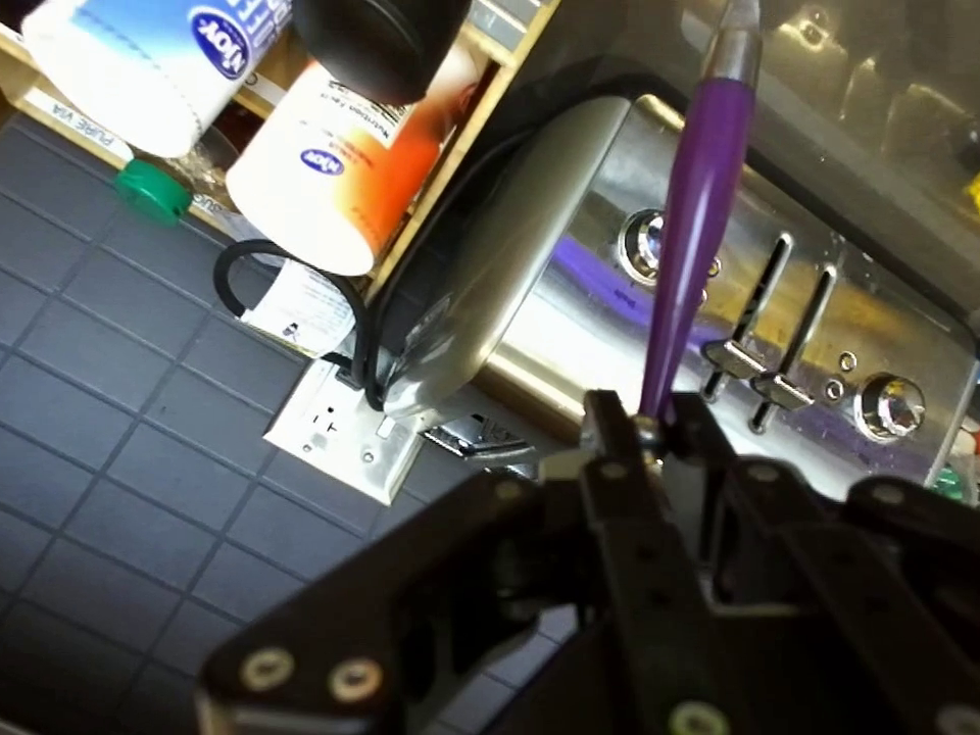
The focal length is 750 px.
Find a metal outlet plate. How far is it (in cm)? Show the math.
Pixel: (361, 447)
Edge pixels: (291, 397), (409, 468)
Apparent span = √((409 - 291)² + (468 - 397)²) = 138 px
Real span ≈ 11.2 cm
Distance = focal length × real span / apparent span = 750 × 11.2 / 138 = 60.9 cm
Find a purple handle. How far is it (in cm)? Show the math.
Pixel: (715, 136)
Edge pixels: (648, 414), (729, 79)
Apparent span = √((729 - 648)² + (414 - 79)²) = 345 px
Real span ≈ 6.6 cm
Distance = focal length × real span / apparent span = 750 × 6.6 / 345 = 14.3 cm
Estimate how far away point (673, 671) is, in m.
0.077
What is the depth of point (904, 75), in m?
0.353
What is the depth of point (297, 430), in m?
0.597
